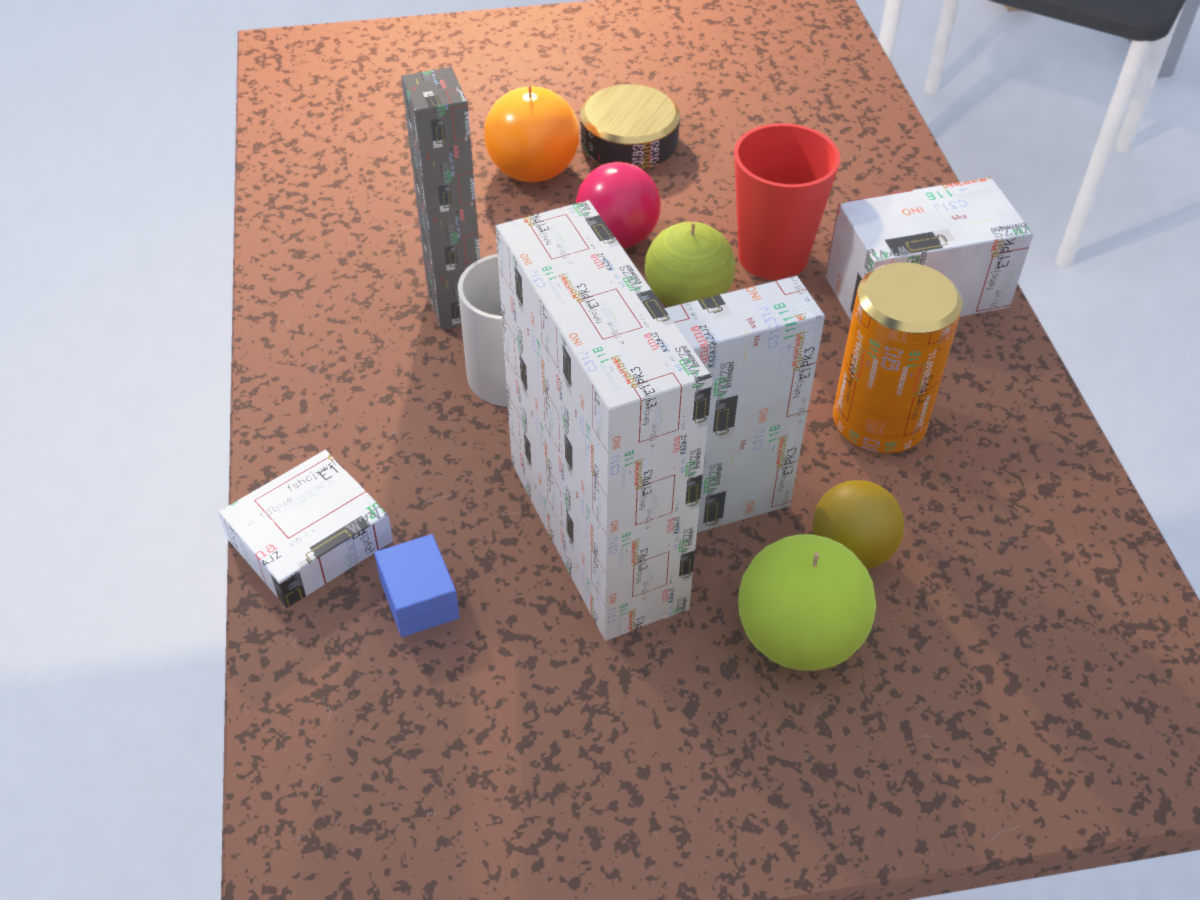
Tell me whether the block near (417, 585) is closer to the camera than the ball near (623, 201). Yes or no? Yes.
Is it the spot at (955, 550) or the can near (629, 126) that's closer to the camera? The spot at (955, 550).
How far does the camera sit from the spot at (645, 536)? 73.6 cm.
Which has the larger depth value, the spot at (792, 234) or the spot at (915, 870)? The spot at (792, 234).
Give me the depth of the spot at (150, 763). 161.3 cm.
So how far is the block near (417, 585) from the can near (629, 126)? 48.5 cm.
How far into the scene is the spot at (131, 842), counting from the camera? 154.5 cm.
